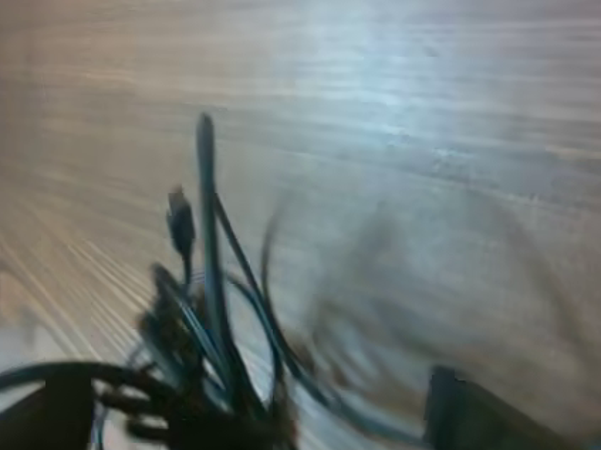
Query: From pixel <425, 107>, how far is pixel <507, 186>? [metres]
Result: 0.041 metres
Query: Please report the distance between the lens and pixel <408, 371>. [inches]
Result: 7.0 inches
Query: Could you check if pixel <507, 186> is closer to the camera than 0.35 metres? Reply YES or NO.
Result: YES
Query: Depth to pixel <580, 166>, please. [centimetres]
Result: 14.1 centimetres
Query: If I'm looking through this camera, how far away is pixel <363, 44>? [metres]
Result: 0.188 metres
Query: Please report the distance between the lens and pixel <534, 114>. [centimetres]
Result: 14.9 centimetres
